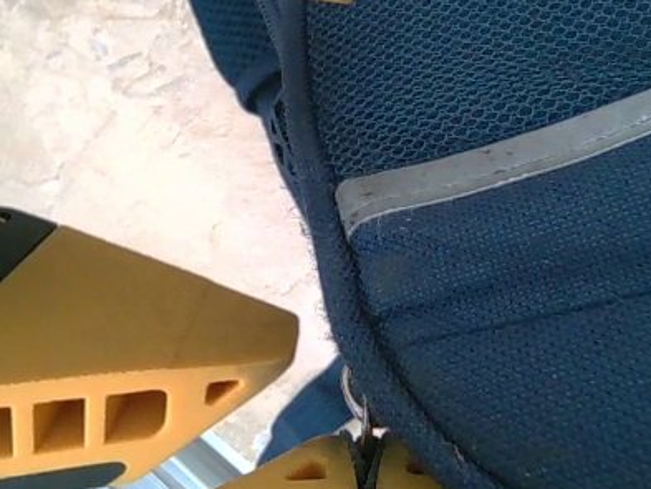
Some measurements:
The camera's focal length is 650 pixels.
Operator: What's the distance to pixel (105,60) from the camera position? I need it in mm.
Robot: Around 323 mm.
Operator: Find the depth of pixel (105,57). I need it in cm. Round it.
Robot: About 32 cm from the camera.
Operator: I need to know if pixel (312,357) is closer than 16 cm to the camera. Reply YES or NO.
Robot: NO
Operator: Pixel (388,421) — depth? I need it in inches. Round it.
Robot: Approximately 3 in.
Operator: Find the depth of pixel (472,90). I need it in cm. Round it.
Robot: Depth: 10 cm.
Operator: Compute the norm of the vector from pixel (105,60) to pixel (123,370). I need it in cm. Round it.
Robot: Just about 25 cm.
